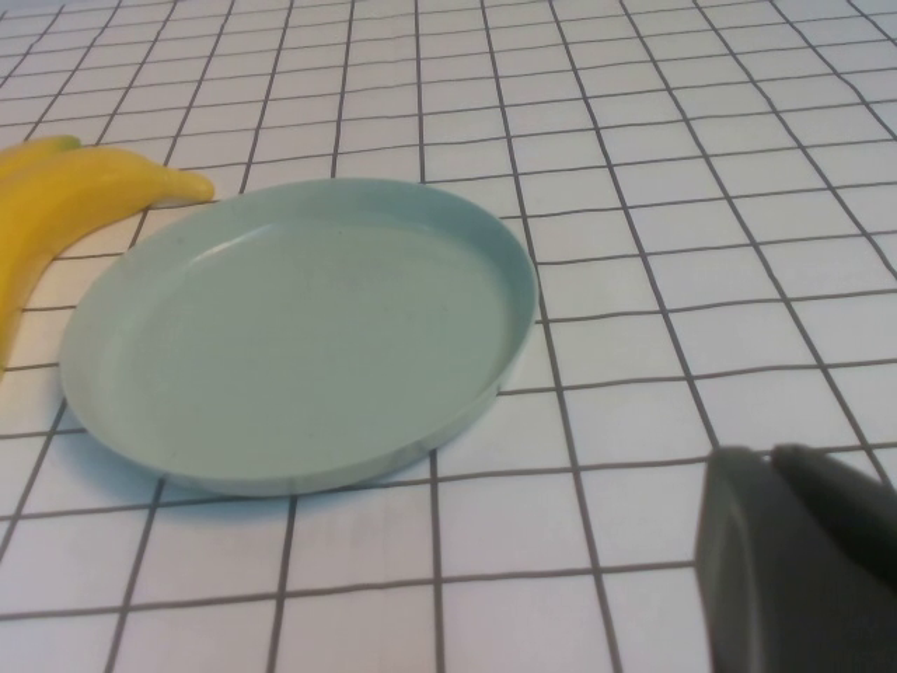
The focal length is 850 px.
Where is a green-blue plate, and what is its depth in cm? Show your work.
Position in the image: (302, 330)
Endpoints: (60, 372), (536, 304)
Apparent size = √((536 - 60)² + (372 - 304)²) = 481 px
Physical size ≈ 18.6 cm
Distance = focal length · physical size / apparent size = 850 · 18.6 / 481 = 32.9 cm
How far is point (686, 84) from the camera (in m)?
0.499
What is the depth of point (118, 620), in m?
0.268
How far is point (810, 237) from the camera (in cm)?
38.0
